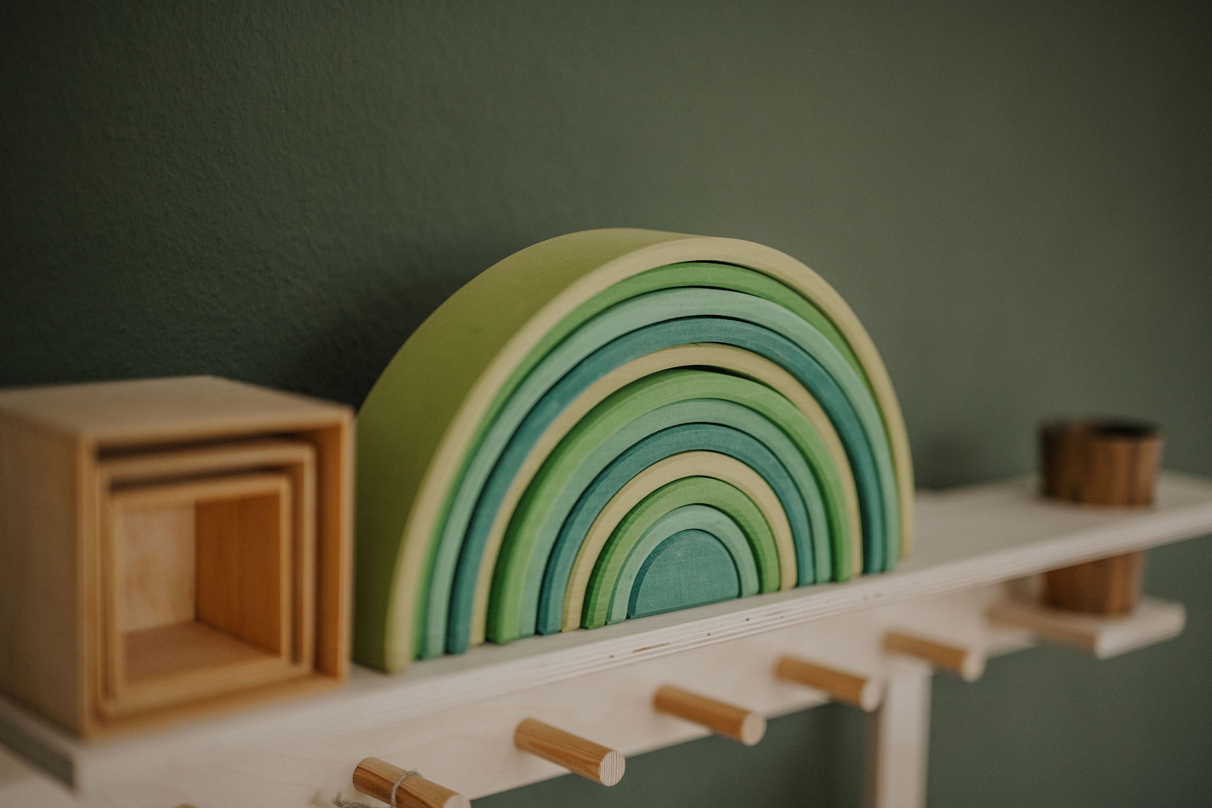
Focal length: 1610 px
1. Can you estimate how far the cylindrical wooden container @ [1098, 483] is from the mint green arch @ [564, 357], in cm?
47.0cm.
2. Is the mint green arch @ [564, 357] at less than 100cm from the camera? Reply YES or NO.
YES.
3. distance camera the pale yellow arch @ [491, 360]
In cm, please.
66.2cm.
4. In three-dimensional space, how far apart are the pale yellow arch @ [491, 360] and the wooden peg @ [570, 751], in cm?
21.6cm.
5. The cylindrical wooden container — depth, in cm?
101.3cm.
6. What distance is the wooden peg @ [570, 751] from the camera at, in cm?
77.0cm.
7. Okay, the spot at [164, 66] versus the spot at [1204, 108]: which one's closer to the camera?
The spot at [164, 66].
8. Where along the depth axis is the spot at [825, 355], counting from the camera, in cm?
78.2cm.
